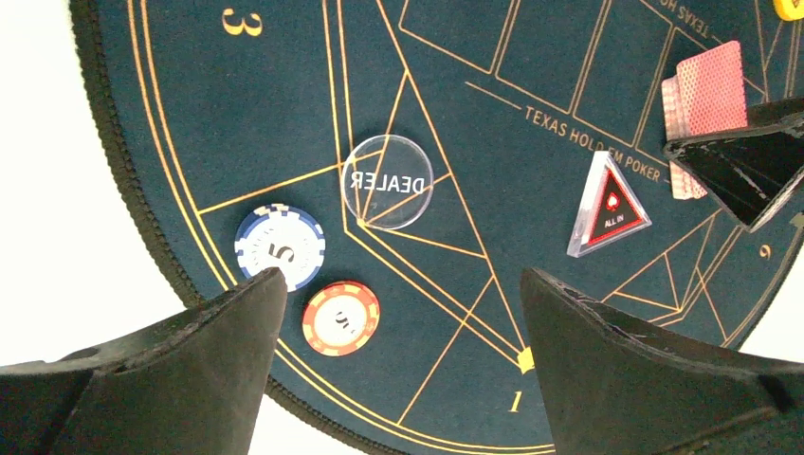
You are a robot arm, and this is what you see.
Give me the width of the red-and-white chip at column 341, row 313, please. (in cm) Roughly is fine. 4 cm
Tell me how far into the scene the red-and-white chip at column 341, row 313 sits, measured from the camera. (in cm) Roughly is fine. 22 cm
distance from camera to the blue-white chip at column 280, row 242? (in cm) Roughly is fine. 19 cm
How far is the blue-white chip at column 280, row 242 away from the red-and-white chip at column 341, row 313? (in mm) 51 mm
